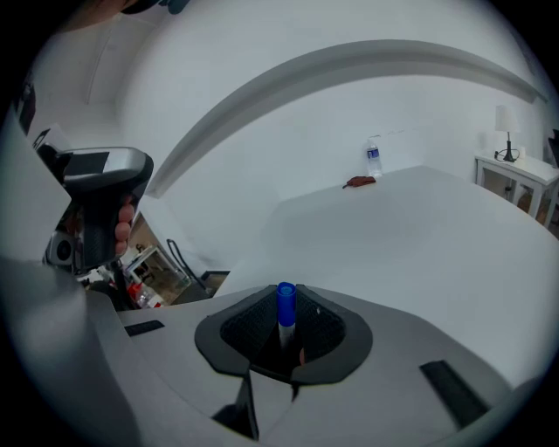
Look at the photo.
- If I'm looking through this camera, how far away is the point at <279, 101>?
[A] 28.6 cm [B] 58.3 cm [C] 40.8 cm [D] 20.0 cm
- B
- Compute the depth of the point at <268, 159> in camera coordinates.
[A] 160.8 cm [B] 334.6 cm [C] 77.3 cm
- C
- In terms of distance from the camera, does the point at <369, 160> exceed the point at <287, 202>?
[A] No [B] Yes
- A
